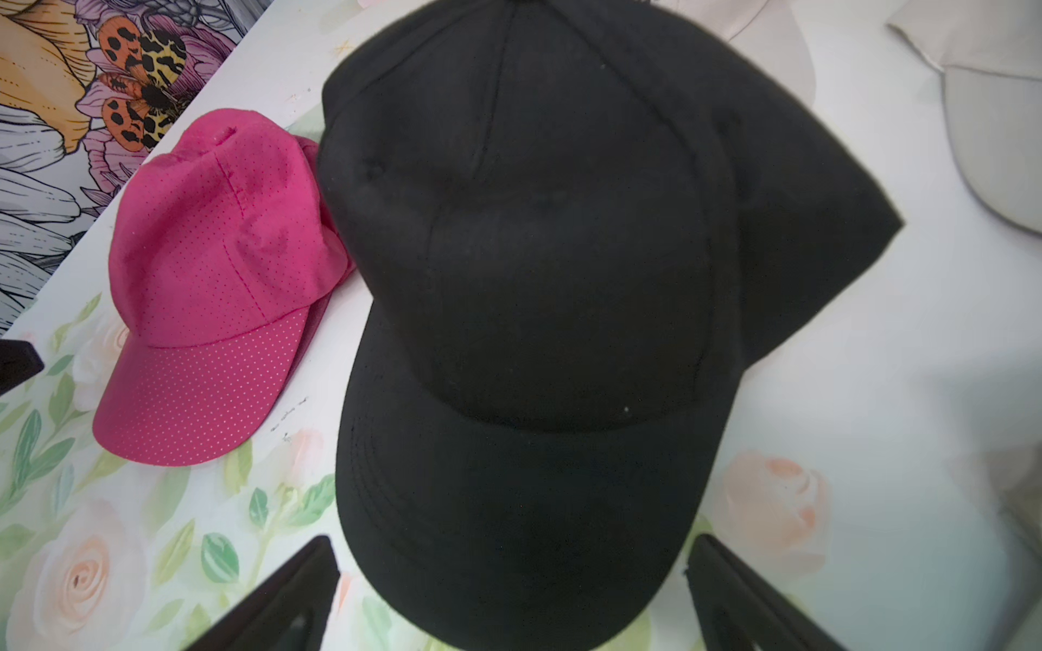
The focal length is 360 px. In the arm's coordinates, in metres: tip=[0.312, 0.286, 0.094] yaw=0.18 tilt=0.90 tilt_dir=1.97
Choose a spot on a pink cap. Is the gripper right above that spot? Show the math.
Pink cap: pixel (229, 263)
Where the gripper would land: (552, 535)
Error right in the image ~ -0.182 m
Error up in the image ~ 0.132 m
Image right, in the arm's axes = (cos(yaw), sin(yaw)) = (cos(0.18), sin(0.18)) = (0.984, 0.179)
Image up, in the arm's axes = (-sin(yaw), cos(yaw)) = (-0.179, 0.984)
Move = error right * image right + error up * image up = -0.182 * (0.984, 0.179) + 0.132 * (-0.179, 0.984) = (-0.203, 0.097) m
New position = tip + move = (0.312, 0.286) + (-0.203, 0.097) = (0.109, 0.383) m
Distance to move = sqrt((-0.203)**2 + 0.097**2) = 0.225 m
Lined up (within 0.02 m)? 0.225 >= 0.02, so no
